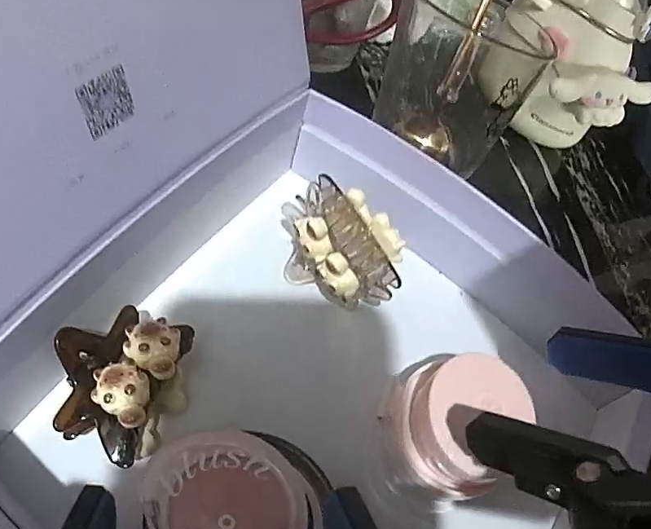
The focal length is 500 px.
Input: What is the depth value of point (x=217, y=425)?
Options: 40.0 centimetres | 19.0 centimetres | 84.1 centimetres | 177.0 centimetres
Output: 19.0 centimetres
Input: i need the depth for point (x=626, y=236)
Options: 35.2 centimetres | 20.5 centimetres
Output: 35.2 centimetres
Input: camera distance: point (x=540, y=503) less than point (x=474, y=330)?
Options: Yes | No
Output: Yes
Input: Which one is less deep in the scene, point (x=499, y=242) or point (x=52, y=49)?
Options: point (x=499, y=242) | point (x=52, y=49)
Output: point (x=52, y=49)
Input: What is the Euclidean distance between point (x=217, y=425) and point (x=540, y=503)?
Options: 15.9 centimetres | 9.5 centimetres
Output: 15.9 centimetres
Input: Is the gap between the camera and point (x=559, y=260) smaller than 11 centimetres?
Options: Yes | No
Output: No
